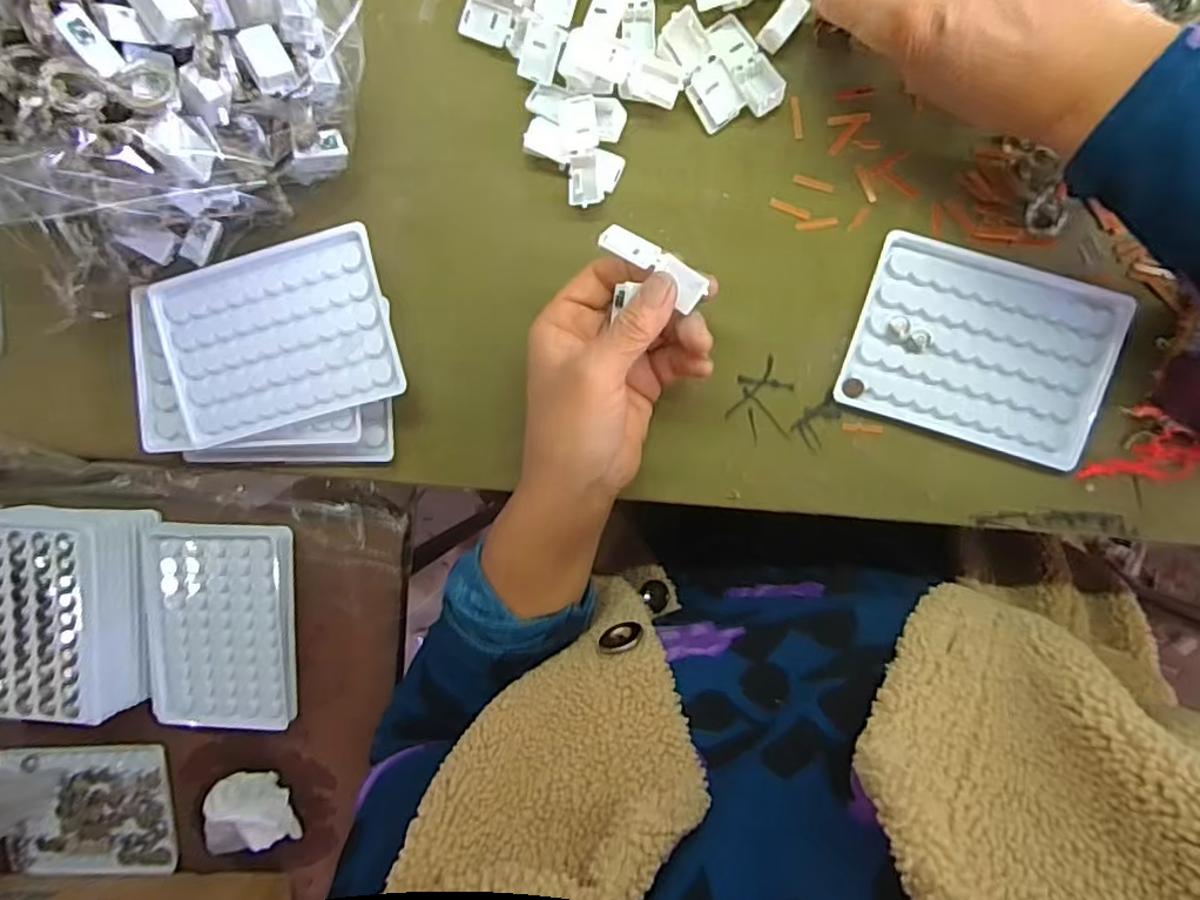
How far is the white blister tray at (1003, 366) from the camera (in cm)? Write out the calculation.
Edge pixels: (859, 312), (1107, 389)
Physical size ≈ 13.6 cm
Size in the image = √((1107 − 859)² + (389 − 312)²) = 260 px
Focal length ≈ 660 px
Depth = focal length × physical size / size in the image = 660 × 13.6 / 260 = 34.5 cm
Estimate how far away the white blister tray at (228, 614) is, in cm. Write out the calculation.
Edge pixels: (220, 525), (220, 730)
Physical size ≈ 13.4 cm
Size in the image = 730 − 525 = 205 px
Depth = focal length × physical size / size in the image = 660 × 13.4 / 205 = 43.1 cm
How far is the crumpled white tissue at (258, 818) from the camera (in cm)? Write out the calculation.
Edge pixels: (203, 827), (302, 828)
Physical size ≈ 6.7 cm
Size in the image = √((302 − 203)² + (828 − 827)²) = 99 px
Depth = focal length × physical size / size in the image = 660 × 6.7 / 99 = 44.7 cm
